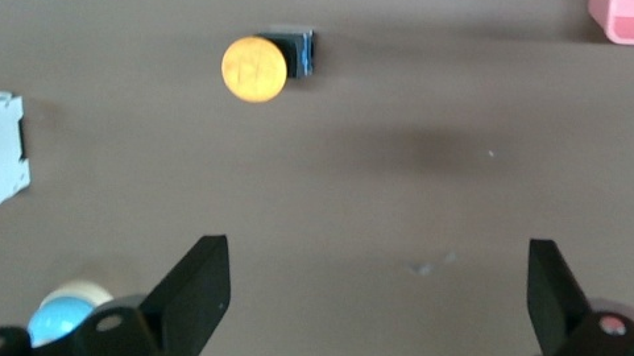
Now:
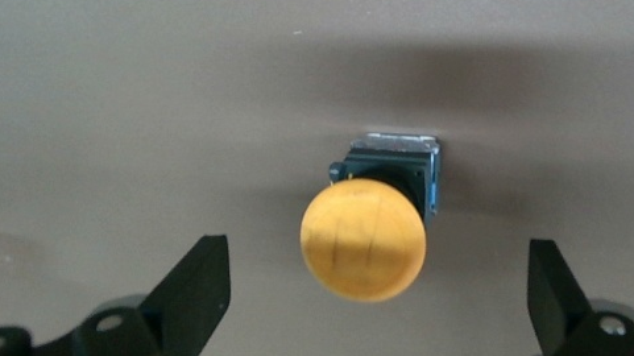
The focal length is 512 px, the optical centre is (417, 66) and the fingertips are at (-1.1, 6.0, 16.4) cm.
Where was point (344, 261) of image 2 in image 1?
[243, 79]
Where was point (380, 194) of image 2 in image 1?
[261, 43]
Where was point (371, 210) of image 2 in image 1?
[256, 50]
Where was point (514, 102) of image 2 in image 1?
[357, 9]
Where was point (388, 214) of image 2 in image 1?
[265, 53]
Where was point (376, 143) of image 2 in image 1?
[274, 32]
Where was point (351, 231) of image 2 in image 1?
[247, 62]
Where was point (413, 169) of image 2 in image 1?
[290, 40]
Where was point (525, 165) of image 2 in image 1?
[365, 46]
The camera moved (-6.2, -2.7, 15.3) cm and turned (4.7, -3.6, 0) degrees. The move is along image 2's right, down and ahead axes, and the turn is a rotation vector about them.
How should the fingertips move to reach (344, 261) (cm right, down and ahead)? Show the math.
Match in image 1: (243, 79)
Lens distortion: small
Corrected for the turn = (243, 79) rotated by (-4.7, 3.6, 0) degrees = (277, 121)
Disparity in y = 121 - 261 = -140 px
Pixels from centre = 121 - 66 = 55 px
Depth = (focal length × move down - pixels from centre × move ahead) / disparity = (512 × (-2.7) - 55 × 15.3) / (-140) = (-1382.4 - 841.5) / (-140) = -2223.9 / (-140) = 15.9 cm
Right of the camera = (x - centre x) × depth / focal length = (344 - 417) × 15.9 / 512 = -2.3 cm
Down from the camera = (y - centre y) × depth / focal length = (261 - 66) × 15.9 / 512 = 6.1 cm
From the fingertips = (right, down, depth) - fingertips = (-2.3, 6.1, 15.9) - (-1.1, 6.0, 16.4) = (-1.2, 0.1, -0.5) cm
Would the fingertips close on that exact spot? yes
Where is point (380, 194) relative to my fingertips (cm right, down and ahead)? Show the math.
Match in image 1: (261, 43)
Lens distortion: small
Corrected for the turn = (261, 43) rotated by (-4.7, 3.6, 0) degrees = (296, 85)
Disparity in y = 85 - 194 = -109 px
Pixels from centre = 85 - 66 = 19 px
Depth = (focal length × move down - pixels from centre × move ahead) / disparity = (512 × (-2.7) - 19 × 15.3) / (-109) = (-1382.4 - 290.7) / (-109) = -1673.1 / (-109) = 15.3 cm
Right of the camera = (x - centre x) × depth / focal length = (380 - 417) × 15.3 / 512 = -1.1 cm
Down from the camera = (y - centre y) × depth / focal length = (194 - 66) × 15.3 / 512 = 3.8 cm
From the fingertips = (right, down, depth) - fingertips = (-1.1, 3.8, 15.3) - (-1.1, 6.0, 16.4) = (0.0, -2.2, -1.1) cm
Would the fingertips close on that exact spot? no
